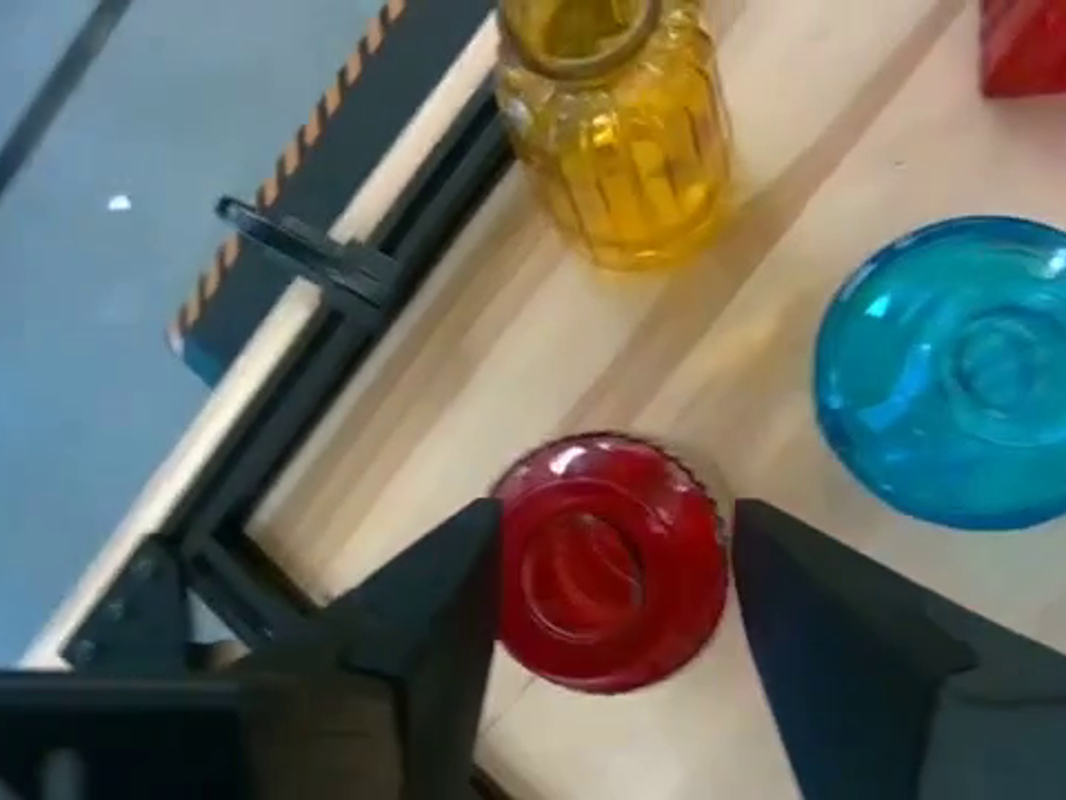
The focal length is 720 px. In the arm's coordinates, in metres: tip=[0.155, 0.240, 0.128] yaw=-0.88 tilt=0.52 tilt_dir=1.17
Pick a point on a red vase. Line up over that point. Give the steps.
Red vase: at (602, 563)
Going straight down, the gripper lands at: (644, 525)
Gap right in the image: about -0.007 m
Gap up in the image: about -0.006 m
Image right, in the arm's axes = (cos(yaw), sin(yaw)) = (cos(-0.88), sin(-0.88)) = (0.637, -0.771)
Image up, in the arm's axes = (-sin(yaw), cos(yaw)) = (0.771, 0.637)
Move = gap right * image right + gap up * image up = -0.007 * (0.637, -0.771) + (-0.006) * (0.771, 0.637) = (-0.009, 0.002) m
New position = tip + move = (0.155, 0.240) + (-0.009, 0.002) = (0.146, 0.242) m
Length of the move = sqrt((-0.009)^2 + 0.002^2) = 0.009 m
Lined up already (within 0.02 m)? 0.009 < 0.02, so yes
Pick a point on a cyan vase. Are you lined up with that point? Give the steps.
Cyan vase: at (984, 367)
Going straight down, the gripper lands at: (644, 525)
Gap right in the image: about 0.065 m
Gap up in the image: about 0.031 m
Image right, in the arm's axes = (cos(yaw), sin(yaw)) = (cos(-0.88), sin(-0.88)) = (0.637, -0.771)
Image up, in the arm's axes = (-sin(yaw), cos(yaw)) = (0.771, 0.637)
Move = gap right * image right + gap up * image up = 0.065 * (0.637, -0.771) + 0.031 * (0.771, 0.637) = (0.065, -0.030) m
New position = tip + move = (0.155, 0.240) + (0.065, -0.030) = (0.220, 0.210) m
Length of the move = sqrt(0.065^2 + (-0.030)^2) = 0.072 m
Lined up (within 0.02 m)? 0.072 >= 0.02, so no
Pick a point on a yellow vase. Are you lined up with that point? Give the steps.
Yellow vase: at (614, 112)
Going straight down, the gripper lands at: (644, 525)
Gap right in the image: about -0.009 m
Gap up in the image: about 0.092 m
Image right, in the arm's axes = (cos(yaw), sin(yaw)) = (cos(-0.88), sin(-0.88)) = (0.637, -0.771)
Image up, in the arm's axes = (-sin(yaw), cos(yaw)) = (0.771, 0.637)
Move = gap right * image right + gap up * image up = -0.009 * (0.637, -0.771) + 0.092 * (0.771, 0.637) = (0.065, 0.066) m
New position = tip + move = (0.155, 0.240) + (0.065, 0.066) = (0.220, 0.306) m
Length of the move = sqrt(0.065^2 + 0.066^2) = 0.093 m
Lined up (within 0.02 m)? 0.093 >= 0.02, so no
